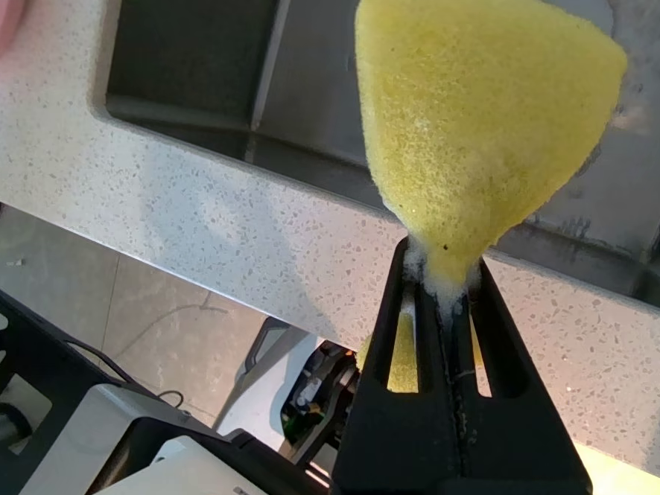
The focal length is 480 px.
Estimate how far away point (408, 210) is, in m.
0.103
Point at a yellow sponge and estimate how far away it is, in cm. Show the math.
Location: (489, 73)
Edges: (366, 147), (592, 147)
Apparent size = 592 - 366 = 226 px
True size ≈ 4.7 cm
Depth = focal length · true size / apparent size = 480 · 4.7 / 226 = 10.0 cm
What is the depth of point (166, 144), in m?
0.376
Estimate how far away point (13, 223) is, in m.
1.648
